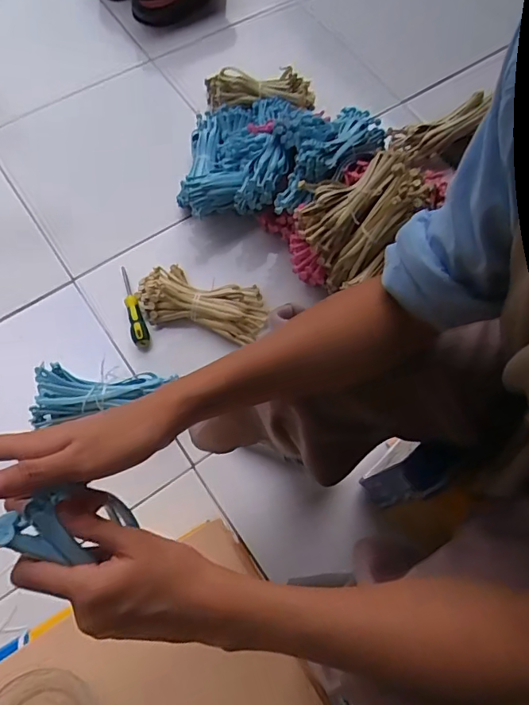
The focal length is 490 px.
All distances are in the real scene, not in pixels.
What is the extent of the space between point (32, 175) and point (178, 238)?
1.472 feet

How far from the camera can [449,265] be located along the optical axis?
12.41 inches

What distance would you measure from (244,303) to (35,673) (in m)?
0.558

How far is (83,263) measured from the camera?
4.545ft

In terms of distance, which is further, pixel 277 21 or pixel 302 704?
pixel 277 21

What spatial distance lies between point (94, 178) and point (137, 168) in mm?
118

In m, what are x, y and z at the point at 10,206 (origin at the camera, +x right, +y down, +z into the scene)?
(-0.590, -0.339, 1.143)

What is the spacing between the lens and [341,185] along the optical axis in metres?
0.762

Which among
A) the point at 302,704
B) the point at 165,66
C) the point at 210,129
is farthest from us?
the point at 165,66

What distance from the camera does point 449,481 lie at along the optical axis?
21.41 inches

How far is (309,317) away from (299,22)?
45.55 inches

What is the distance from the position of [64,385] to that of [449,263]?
61.1 centimetres

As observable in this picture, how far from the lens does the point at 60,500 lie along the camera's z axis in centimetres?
29.3

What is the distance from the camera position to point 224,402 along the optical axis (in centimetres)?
33.6

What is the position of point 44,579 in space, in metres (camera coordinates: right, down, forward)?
(-0.124, 0.128, 0.277)

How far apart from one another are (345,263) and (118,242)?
858 mm

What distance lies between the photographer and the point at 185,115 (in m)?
1.207

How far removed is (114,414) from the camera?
0.308m

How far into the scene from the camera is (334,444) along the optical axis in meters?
0.442

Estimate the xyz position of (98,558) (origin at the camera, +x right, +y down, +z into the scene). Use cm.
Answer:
(-10.0, 12.3, 29.5)

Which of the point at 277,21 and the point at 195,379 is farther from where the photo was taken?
the point at 277,21

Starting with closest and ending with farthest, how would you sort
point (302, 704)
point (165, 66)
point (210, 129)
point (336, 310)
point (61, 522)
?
1. point (61, 522)
2. point (336, 310)
3. point (302, 704)
4. point (210, 129)
5. point (165, 66)
